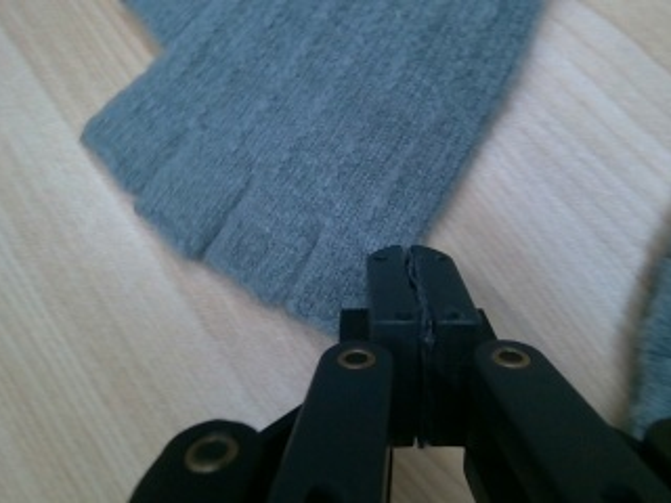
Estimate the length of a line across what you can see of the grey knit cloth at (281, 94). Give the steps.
True size ≈ 9.3 cm
Endpoints: (157, 36), (455, 175)
Size in pixels = √((455 - 157)² + (175 - 36)²) = 329 px
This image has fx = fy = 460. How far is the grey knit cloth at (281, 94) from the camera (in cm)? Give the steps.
Depth = focal length · true size / size in pixels = 460 · 9.3 / 329 = 13.0 cm
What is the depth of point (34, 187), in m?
0.126
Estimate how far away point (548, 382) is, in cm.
6.3
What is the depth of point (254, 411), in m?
0.111
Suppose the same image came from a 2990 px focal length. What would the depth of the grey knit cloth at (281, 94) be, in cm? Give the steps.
Depth = focal length · true size / size in pixels = 2990 · 9.3 / 329 = 84.5 cm
